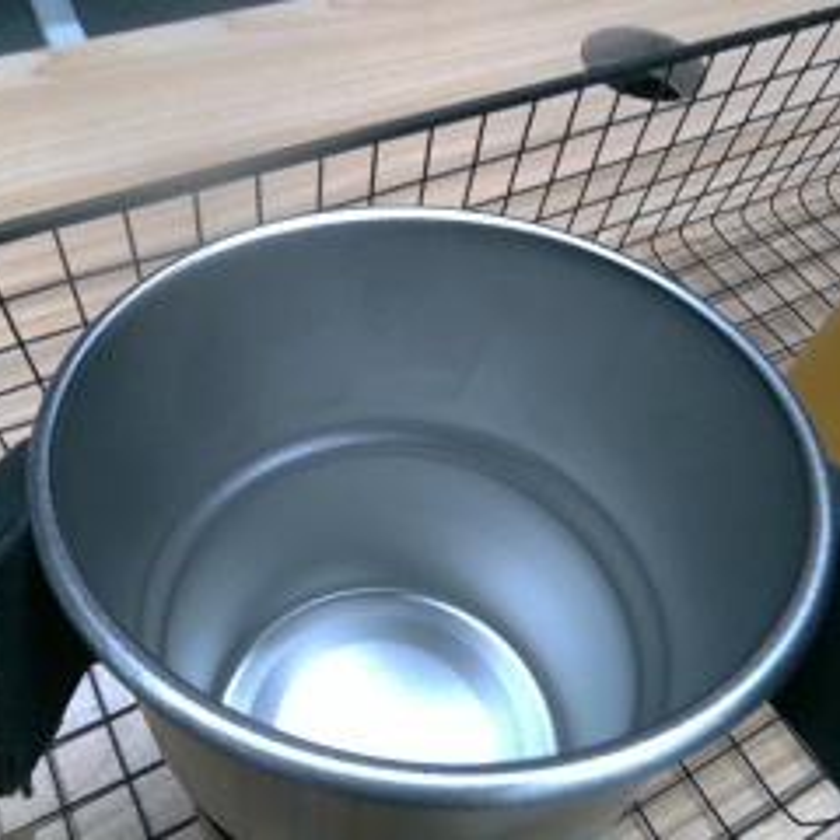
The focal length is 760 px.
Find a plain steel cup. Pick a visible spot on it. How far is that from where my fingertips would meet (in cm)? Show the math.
Where the fingertips would meet: at (390, 470), depth ≈ 11.4 cm
Plain steel cup: at (432, 498), depth ≈ 11.4 cm
Ahead = object depth - fingertip depth = 11.4 - 11.4 = 0.0 cm
Right of the fingertips ≈ 0.6 cm
Down from the fingertips ≈ 0.4 cm
Straight-line distance = sqrt(ahead^2 + right^2 + down^2) = sqrt(0.0^2 + 0.6^2 + 0.4^2) = 0.7 cm
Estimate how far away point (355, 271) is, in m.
0.09
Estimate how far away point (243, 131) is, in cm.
26.0
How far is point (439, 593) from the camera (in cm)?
12.5
